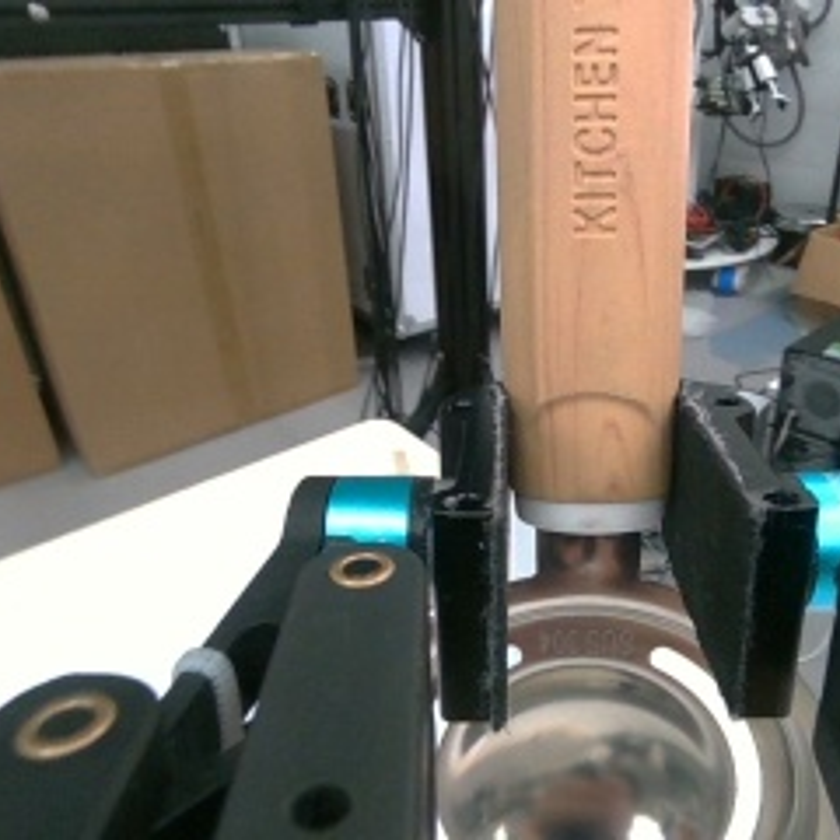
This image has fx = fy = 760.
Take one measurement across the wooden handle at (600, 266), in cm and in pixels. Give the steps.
True span ≈ 2.3 cm
Edge pixels: (505, 266), (680, 266)
Span in pixels = 680 - 505 = 175 px
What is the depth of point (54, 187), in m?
1.554
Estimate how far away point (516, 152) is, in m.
0.095
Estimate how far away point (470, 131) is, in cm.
129.7
